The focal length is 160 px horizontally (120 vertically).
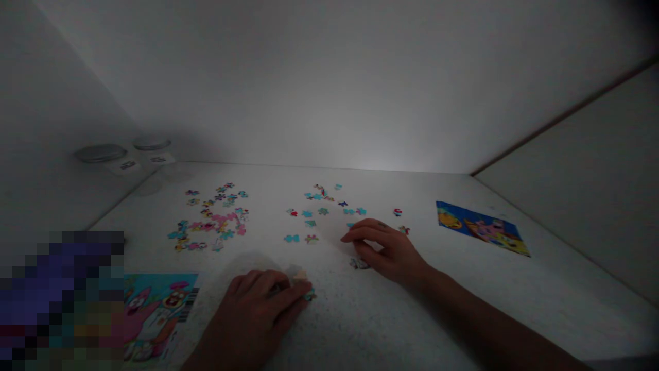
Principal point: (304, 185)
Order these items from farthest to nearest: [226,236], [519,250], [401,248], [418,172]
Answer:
[418,172]
[519,250]
[226,236]
[401,248]

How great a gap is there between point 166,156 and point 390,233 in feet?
1.373

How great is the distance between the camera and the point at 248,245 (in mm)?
267

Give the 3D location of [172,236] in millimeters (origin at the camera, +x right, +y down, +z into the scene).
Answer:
(-218, 112, 266)

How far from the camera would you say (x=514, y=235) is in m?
0.336

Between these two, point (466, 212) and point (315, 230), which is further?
point (466, 212)

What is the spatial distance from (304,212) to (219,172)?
25.2cm

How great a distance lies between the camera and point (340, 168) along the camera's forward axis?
43.1 centimetres

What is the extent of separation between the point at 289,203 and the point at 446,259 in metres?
0.324

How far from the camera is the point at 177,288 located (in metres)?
0.211

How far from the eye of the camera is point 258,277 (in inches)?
7.91

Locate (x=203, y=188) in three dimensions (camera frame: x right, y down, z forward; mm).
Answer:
(-227, 10, 360)

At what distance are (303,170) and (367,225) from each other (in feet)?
0.859

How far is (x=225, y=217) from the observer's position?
0.304m

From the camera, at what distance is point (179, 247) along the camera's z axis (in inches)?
10.00

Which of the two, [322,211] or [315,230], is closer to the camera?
[315,230]

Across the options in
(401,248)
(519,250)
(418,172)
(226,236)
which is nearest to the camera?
(401,248)

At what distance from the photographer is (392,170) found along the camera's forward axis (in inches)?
17.96

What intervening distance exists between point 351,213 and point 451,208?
0.259 m

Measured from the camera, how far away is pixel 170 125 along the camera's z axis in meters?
0.302

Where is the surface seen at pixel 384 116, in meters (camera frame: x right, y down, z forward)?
(0.213, -0.243, 0.428)

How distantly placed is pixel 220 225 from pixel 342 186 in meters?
0.289

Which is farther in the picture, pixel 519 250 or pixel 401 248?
pixel 519 250
